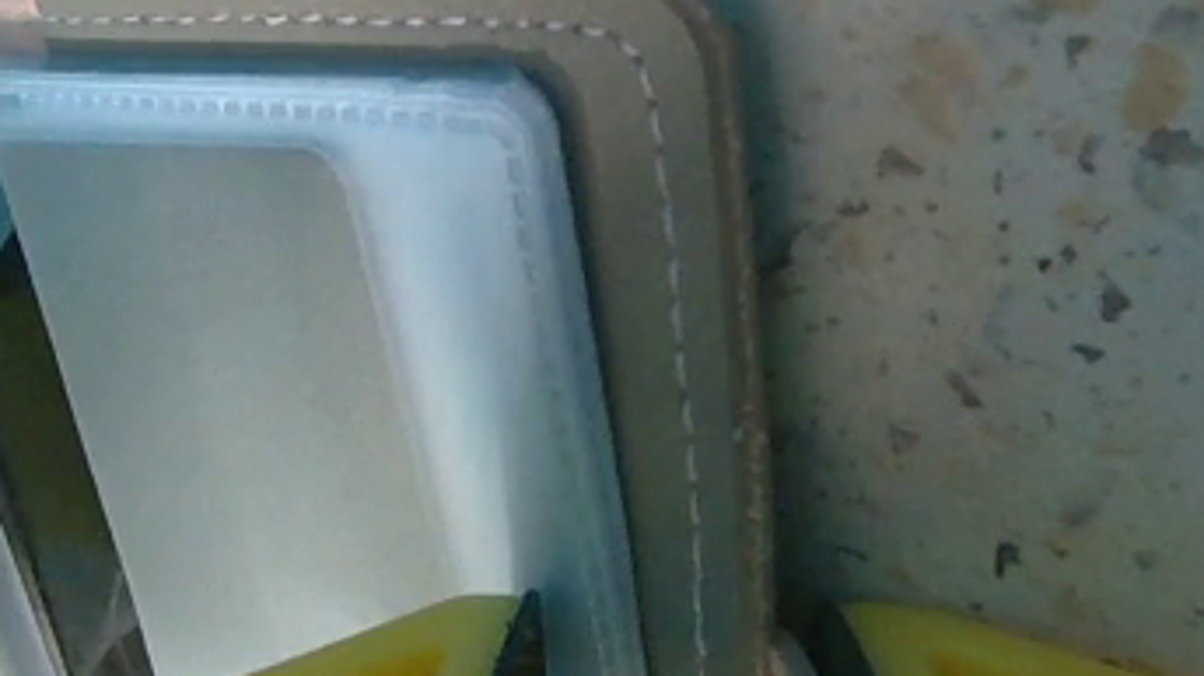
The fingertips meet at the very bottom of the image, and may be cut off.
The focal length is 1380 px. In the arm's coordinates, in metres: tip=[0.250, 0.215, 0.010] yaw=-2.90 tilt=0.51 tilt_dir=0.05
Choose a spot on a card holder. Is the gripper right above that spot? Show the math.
Card holder: pixel (691, 215)
Going straight down, the gripper lands at: (683, 663)
Error right in the image ≈ 0.001 m
Error up in the image ≈ 0.034 m
Image right, in the arm's axes = (cos(yaw), sin(yaw)) = (cos(-2.90), sin(-2.90)) = (-0.971, -0.239)
Image up, in the arm's axes = (-sin(yaw), cos(yaw)) = (0.239, -0.971)
Move = error right · image right + error up · image up = 0.001 · (-0.971, -0.239) + 0.034 · (0.239, -0.971) = (0.007, -0.033) m
Target = tip + move = (0.250, 0.215) + (0.007, -0.033) = (0.257, 0.182) m
Distance to move = √(0.007² + (-0.033)²) = 0.034 m
Lined up (within 0.02 m)? 0.034 ≥ 0.02, so no
